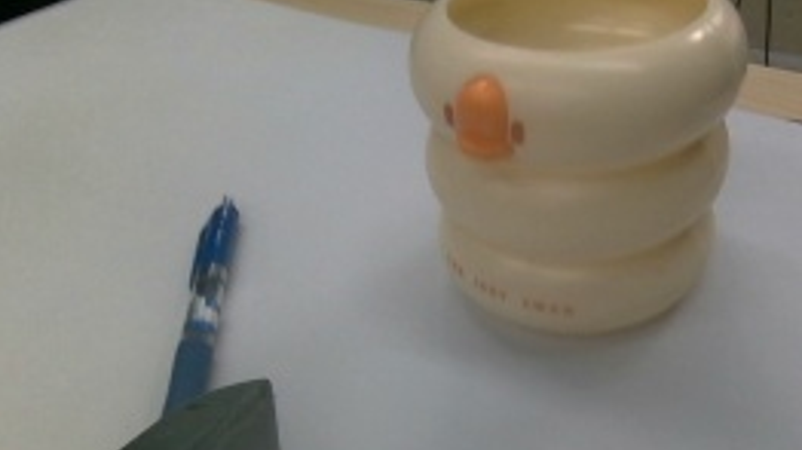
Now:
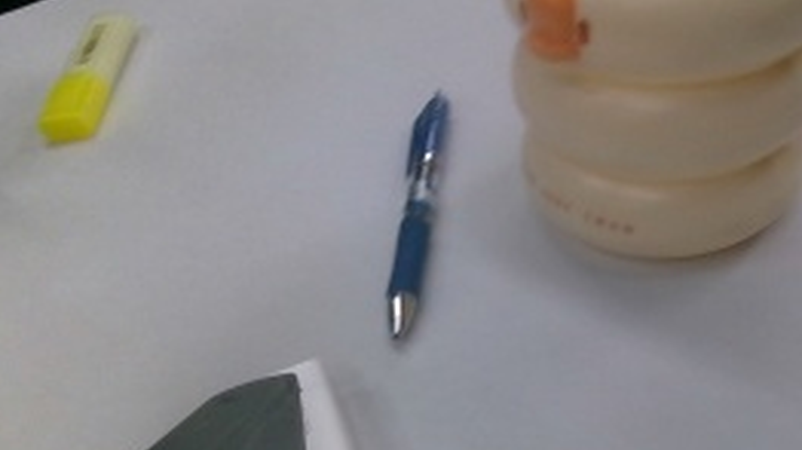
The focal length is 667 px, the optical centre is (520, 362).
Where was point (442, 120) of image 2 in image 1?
[228, 228]
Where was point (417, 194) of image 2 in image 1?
[196, 313]
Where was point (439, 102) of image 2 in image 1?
[226, 209]
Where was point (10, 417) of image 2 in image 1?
out of view
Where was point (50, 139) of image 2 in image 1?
out of view
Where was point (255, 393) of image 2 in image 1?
on the gripper
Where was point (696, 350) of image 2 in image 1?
out of view
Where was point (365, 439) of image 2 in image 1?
out of view
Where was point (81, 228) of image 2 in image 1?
out of view
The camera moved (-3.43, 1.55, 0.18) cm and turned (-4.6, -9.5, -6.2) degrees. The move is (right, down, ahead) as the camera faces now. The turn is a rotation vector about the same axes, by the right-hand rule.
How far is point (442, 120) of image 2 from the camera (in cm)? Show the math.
In image 1: (228, 228)
Lens distortion: small
Corrected for the turn = (228, 228) rotated by (4.6, 9.5, 6.2) degrees = (365, 156)
Shift in x = 365 - 442 = -77 px
Pixels from centre = 365 - 520 = -155 px
Depth = (focal length · move right - pixels from centre · move ahead) / shift = (667 · (-3.43) - (-155) · 0.18) / (-77) = (-2287.81 - (-27.9)) / (-77) = -2259.91 / (-77) = 29.3 cm
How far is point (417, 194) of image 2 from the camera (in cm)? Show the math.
In image 1: (196, 313)
Lens distortion: small
Corrected for the turn = (196, 313) rotated by (4.6, 9.5, 6.2) degrees = (330, 236)
Shift in x = 330 - 417 = -87 px
Pixels from centre = 330 - 520 = -190 px
Depth = (focal length · move right - pixels from centre · move ahead) / shift = (667 · (-3.43) - (-190) · 0.18) / (-87) = (-2287.81 - (-34.2)) / (-87) = -2253.61 / (-87) = 25.9 cm
